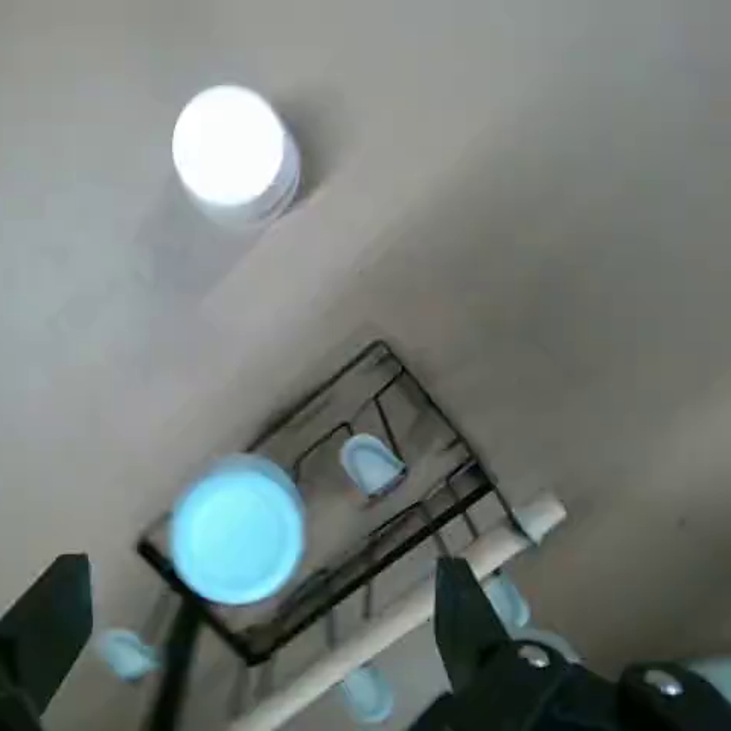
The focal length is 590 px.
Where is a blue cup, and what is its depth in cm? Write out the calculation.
Location: (241, 530)
Opposite edges: (196, 481), (283, 585)
Apparent span = √((283 - 196)² + (585 - 481)²) = 136 px
Real span ≈ 5.7 cm
Depth = focal length · real span / apparent span = 590 · 5.7 / 136 = 24.7 cm
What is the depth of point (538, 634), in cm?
44.3
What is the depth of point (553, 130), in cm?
37.2
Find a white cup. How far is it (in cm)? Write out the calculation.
Location: (235, 148)
Opposite edges: (186, 192), (283, 122)
Apparent span = √((283 - 186)² + (192 - 122)²) = 120 px
Real span ≈ 6.1 cm
Depth = focal length · real span / apparent span = 590 · 6.1 / 120 = 30.0 cm
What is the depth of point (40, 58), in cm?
36.1
